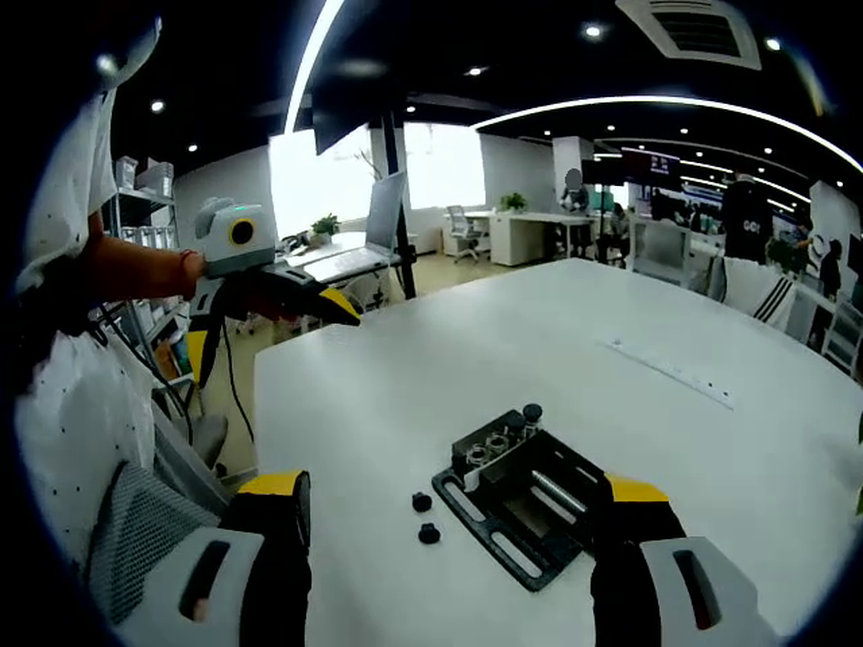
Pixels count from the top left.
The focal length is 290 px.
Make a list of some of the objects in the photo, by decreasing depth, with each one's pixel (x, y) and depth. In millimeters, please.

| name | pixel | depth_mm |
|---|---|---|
| white office chair | [463, 228] | 4241 |
| green potted plant | [515, 201] | 3924 |
| white desk | [514, 241] | 3740 |
| green potted plant | [324, 228] | 2695 |
| black monitor | [607, 171] | 2637 |
| white desk | [341, 243] | 2493 |
| black monitor | [653, 169] | 1759 |
| white office chair | [660, 250] | 1531 |
| laptop | [376, 252] | 842 |
| black knob | [531, 413] | 251 |
| black knob | [515, 422] | 242 |
| black knob | [421, 502] | 233 |
| black knob | [428, 534] | 202 |

